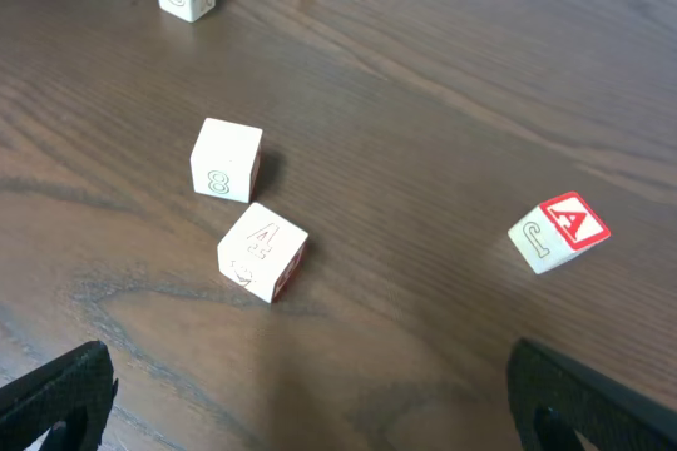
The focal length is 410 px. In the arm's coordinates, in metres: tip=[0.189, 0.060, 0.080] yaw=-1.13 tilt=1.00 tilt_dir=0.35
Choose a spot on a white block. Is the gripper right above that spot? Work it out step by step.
White block: pixel (225, 158)
Going straight down, the gripper lands at: (274, 419)
Offset right in the picture: about -0.032 m
Offset up in the picture: about 0.110 m
Picture right, in the arm's axes = (cos(yaw), sin(yaw)) = (cos(-1.13), sin(-1.13)) = (0.427, -0.904)
Picture up, in the arm's axes = (-sin(yaw), cos(yaw)) = (0.904, 0.427)
Move = offset right * picture right + offset up * picture up = -0.032 * (0.427, -0.904) + 0.110 * (0.904, 0.427) = (0.086, 0.076) m
Goal = tip + move = (0.189, 0.060) + (0.086, 0.076) = (0.275, 0.136) m
Distance to move = sqrt(0.086^2 + 0.076^2) = 0.115 m
Lined up (within 0.02 m)? 0.115 >= 0.02, so no
